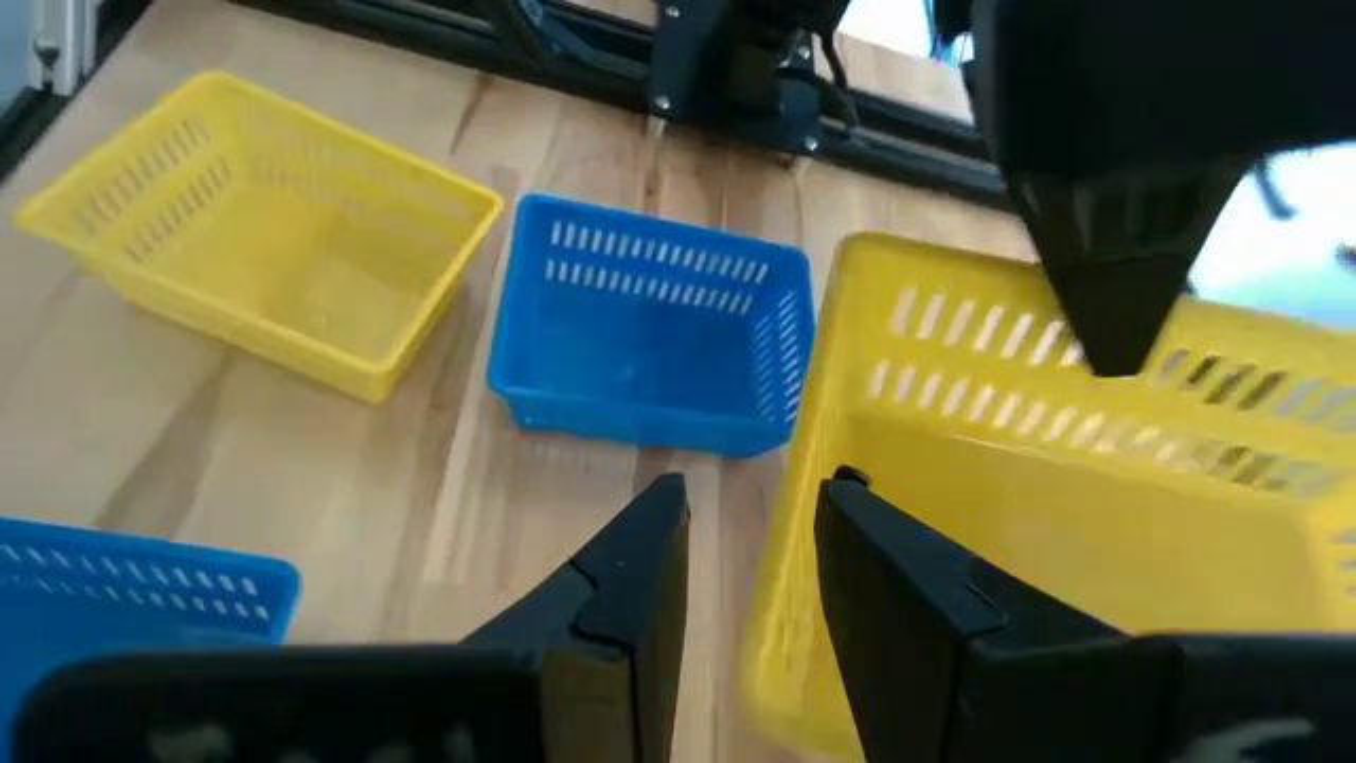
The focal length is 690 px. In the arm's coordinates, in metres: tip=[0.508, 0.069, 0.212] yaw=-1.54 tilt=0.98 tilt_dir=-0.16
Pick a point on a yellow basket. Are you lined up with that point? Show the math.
Yellow basket: at (261, 223)
Going straight down, the gripper lands at: (574, 709)
Error right in the image ~ -0.183 m
Error up in the image ~ 0.217 m
Image right, in the arm's axes = (cos(yaw), sin(yaw)) = (cos(-1.54), sin(-1.54)) = (0.031, -1.000)
Image up, in the arm's axes = (-sin(yaw), cos(yaw)) = (1.000, 0.031)
Move = error right * image right + error up * image up = -0.183 * (0.031, -1.000) + 0.217 * (1.000, 0.031) = (0.211, 0.190) m
Goal = tip + move = (0.508, 0.069) + (0.211, 0.190) = (0.719, 0.259) m
Distance to move = sqrt(0.211**2 + 0.190**2) = 0.284 m
Lined up (within 0.02 m)? 0.284 >= 0.02, so no
